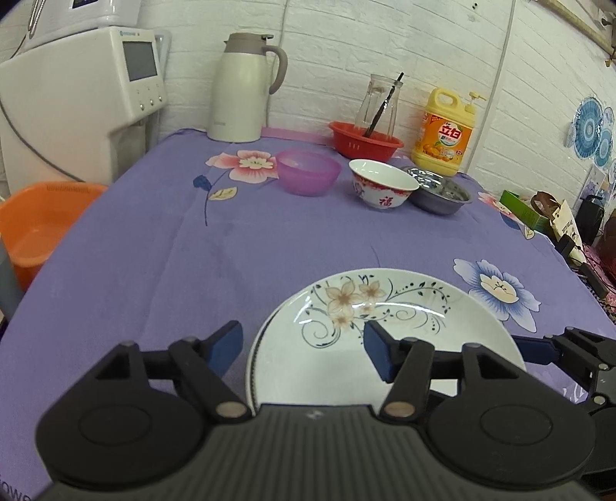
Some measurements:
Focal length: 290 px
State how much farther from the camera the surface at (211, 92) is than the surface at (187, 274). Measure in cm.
About 29.5cm
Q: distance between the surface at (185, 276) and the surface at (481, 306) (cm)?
About 24.3cm
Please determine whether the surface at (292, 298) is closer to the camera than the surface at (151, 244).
Yes
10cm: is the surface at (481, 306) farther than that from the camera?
Yes
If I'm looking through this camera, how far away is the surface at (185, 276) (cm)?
About 23.4cm
